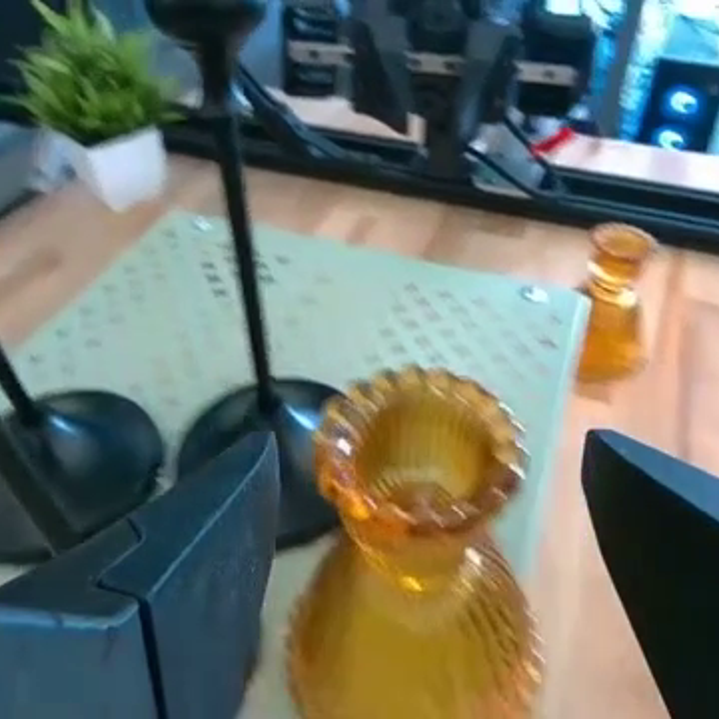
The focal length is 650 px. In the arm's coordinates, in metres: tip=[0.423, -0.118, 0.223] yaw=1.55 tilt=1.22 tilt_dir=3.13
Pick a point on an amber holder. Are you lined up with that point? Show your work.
Amber holder: pixel (408, 530)
Spot straight below the gripper: (444, 505)
Offset right in the picture ≈ -0.007 m
Offset up in the picture ≈ -0.005 m
Picture right, in the arm's axes = (cos(yaw), sin(yaw)) = (cos(1.55), sin(1.55)) = (0.021, 1.000)
Picture up, in the arm's axes = (-sin(yaw), cos(yaw)) = (-1.000, 0.021)
Move = offset right * picture right + offset up * picture up = -0.007 * (0.021, 1.000) + (-0.005) * (-1.000, 0.021) = (0.005, -0.007) m
Goal = tip + move = (0.423, -0.118) + (0.005, -0.007) = (0.428, -0.125) m
Distance to move = sqrt(0.005^2 + (-0.007)^2) = 0.009 m
Lined up (within 0.02 m)? 0.009 < 0.02, so yes
